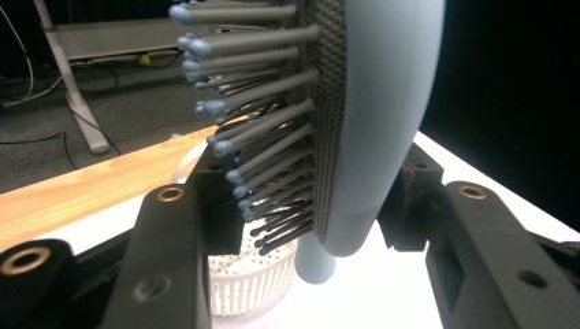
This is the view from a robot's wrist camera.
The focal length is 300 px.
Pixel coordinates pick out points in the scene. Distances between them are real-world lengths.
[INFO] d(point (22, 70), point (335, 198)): 189.9 cm.
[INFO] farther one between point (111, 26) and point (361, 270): Point (111, 26).
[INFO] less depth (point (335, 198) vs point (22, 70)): Point (335, 198).
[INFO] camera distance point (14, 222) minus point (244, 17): 26.1 cm.
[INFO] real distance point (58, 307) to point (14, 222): 37.5 cm.
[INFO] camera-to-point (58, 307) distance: 5.5 cm.
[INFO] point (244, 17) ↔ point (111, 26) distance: 163.4 cm.
